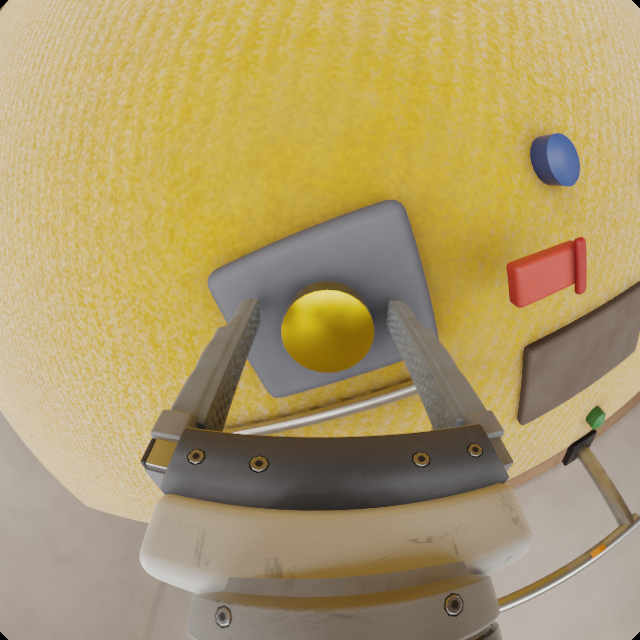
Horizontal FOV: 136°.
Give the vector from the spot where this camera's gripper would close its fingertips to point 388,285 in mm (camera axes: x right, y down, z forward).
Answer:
(43, -17, 6)

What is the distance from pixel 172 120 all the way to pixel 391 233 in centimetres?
18.9

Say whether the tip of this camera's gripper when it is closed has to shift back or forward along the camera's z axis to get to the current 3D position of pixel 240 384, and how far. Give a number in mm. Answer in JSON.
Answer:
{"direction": "forward", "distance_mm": 75}

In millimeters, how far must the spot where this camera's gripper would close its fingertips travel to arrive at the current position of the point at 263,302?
44

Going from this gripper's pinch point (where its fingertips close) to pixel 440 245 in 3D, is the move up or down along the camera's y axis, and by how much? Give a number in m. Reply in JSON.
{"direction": "up", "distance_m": 0.051}

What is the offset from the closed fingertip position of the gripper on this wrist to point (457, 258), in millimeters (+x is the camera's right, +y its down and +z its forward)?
(105, -42, 19)

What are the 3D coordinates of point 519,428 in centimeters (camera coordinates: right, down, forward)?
(26.6, 14.5, 26.9)

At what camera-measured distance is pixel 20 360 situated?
26.3 cm

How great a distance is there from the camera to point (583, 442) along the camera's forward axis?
28.6 centimetres

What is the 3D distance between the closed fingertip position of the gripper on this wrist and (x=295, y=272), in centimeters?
3.2

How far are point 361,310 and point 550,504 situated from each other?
2.852 meters

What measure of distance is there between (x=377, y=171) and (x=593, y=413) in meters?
0.494

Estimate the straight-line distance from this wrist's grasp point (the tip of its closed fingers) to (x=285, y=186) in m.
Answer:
0.092

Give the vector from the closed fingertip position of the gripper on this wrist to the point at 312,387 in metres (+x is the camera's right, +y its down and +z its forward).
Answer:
(-0.009, 0.060, 0.044)

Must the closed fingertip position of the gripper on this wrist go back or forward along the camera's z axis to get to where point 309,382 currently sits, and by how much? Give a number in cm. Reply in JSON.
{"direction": "forward", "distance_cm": 4.1}

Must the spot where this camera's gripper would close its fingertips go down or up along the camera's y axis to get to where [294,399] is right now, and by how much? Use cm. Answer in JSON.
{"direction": "down", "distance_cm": 8.1}

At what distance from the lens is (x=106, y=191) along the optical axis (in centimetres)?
16.7

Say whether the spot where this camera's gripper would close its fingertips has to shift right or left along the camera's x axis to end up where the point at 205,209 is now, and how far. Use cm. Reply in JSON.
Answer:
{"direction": "left", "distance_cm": 8.9}

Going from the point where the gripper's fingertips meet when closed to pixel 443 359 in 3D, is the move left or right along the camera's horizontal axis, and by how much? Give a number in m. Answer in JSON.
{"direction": "right", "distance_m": 0.050}

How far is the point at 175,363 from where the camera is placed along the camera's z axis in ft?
0.776
